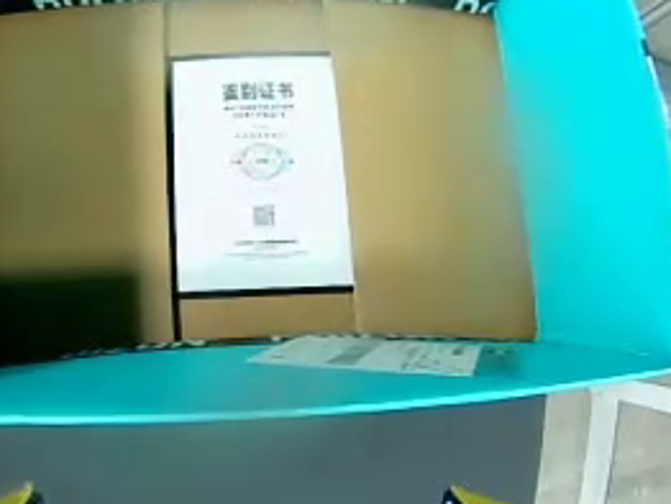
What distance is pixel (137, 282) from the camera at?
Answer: Somewhere near 12.9 inches.
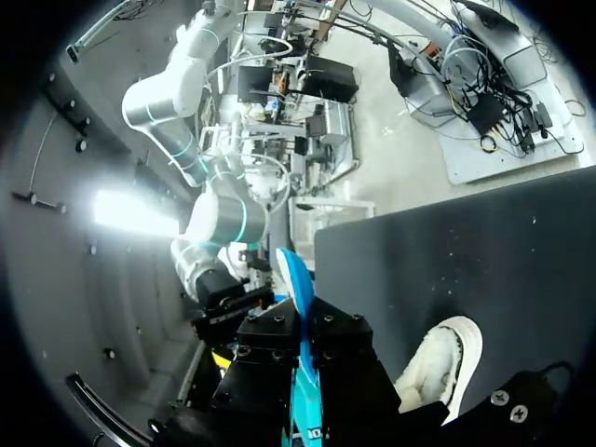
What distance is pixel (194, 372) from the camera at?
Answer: Somewhere near 116.6 inches.
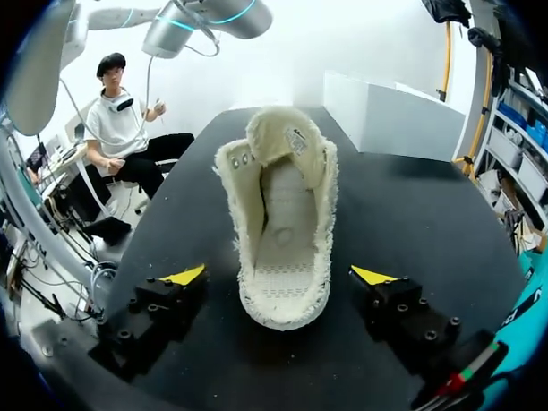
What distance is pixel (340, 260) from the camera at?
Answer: Somewhere near 7.0 inches.
